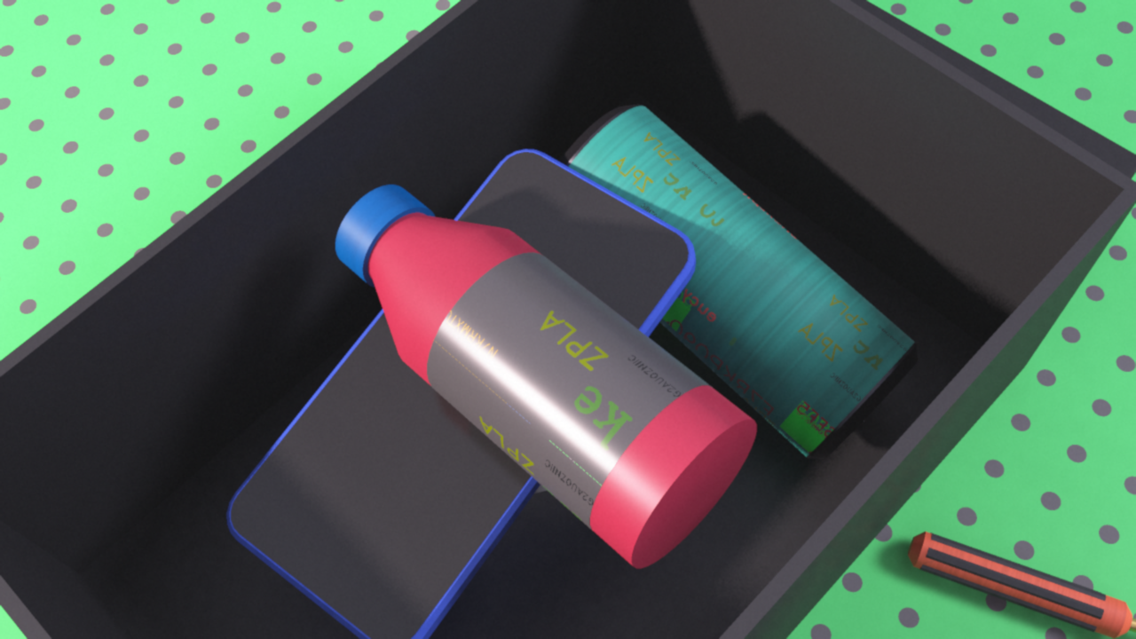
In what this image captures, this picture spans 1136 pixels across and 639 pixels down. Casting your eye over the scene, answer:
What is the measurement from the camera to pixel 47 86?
0.536 metres

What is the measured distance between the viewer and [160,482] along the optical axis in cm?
42.8

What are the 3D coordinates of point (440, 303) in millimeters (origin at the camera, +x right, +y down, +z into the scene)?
(-35, -4, 332)

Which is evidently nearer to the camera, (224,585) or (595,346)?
(595,346)

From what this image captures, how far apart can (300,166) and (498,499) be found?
0.121 m

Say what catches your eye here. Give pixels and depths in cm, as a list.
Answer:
- screwdriver [1021,585]: 39.9 cm
- phone [403,458]: 36.9 cm

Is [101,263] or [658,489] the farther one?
[101,263]

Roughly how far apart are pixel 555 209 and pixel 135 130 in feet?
0.750

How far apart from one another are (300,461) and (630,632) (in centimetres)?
12.7

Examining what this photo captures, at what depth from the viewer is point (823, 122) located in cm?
42.9

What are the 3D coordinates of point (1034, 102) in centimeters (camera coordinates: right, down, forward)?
(17.9, -8.3, 46.0)

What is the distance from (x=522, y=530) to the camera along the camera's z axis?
426 mm

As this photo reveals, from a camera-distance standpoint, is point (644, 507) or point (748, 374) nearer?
point (644, 507)

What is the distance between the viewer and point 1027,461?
433 millimetres

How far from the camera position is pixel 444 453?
1.208ft

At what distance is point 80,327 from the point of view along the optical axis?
0.345m

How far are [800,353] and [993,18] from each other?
0.233 metres

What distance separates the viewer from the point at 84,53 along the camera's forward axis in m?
0.544
